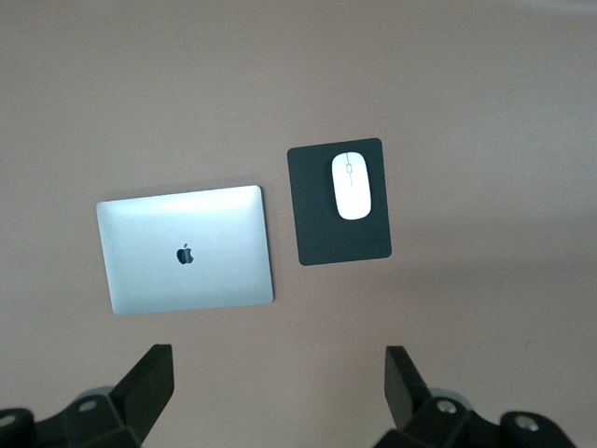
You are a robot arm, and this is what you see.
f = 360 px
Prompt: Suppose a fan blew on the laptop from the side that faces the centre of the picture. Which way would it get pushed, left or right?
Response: Left

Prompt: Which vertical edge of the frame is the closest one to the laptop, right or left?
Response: Left

